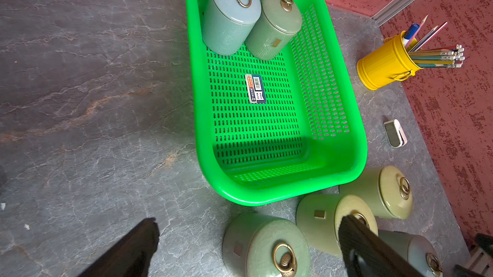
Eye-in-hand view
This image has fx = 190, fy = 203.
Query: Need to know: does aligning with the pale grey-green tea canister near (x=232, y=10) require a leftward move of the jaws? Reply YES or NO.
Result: YES
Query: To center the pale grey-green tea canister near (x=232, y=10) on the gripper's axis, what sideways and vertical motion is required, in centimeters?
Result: left: 2.1 cm, then up: 9.5 cm
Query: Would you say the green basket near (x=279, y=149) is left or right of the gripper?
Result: right
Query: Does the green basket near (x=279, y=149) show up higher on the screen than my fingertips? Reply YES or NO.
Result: YES
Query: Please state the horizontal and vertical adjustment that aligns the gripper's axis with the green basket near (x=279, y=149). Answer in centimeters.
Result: right: 5.7 cm, then down: 11.2 cm
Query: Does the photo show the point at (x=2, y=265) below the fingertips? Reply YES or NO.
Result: YES
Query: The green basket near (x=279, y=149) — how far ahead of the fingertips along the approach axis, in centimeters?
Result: 21.8 cm
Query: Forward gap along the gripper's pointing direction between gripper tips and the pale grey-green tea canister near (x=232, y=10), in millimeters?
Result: 239 mm
